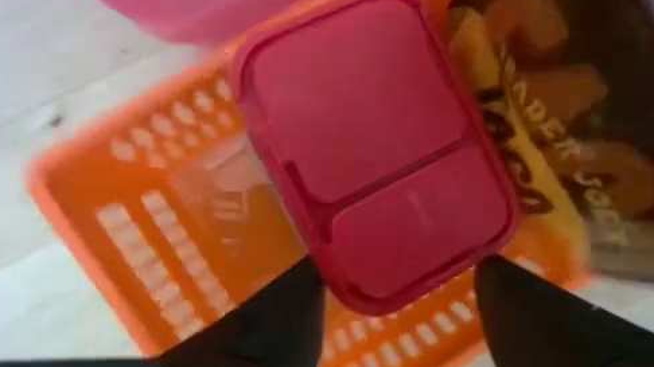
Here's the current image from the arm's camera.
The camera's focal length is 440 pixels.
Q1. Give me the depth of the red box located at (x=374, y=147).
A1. 0.09m

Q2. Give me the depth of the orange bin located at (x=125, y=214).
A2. 0.14m

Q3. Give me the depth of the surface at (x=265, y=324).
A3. 0.07m

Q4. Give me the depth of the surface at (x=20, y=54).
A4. 0.17m

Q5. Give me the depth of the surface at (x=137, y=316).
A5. 0.12m

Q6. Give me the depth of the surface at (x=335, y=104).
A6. 0.09m

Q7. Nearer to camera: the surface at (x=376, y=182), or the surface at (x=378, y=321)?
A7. the surface at (x=376, y=182)

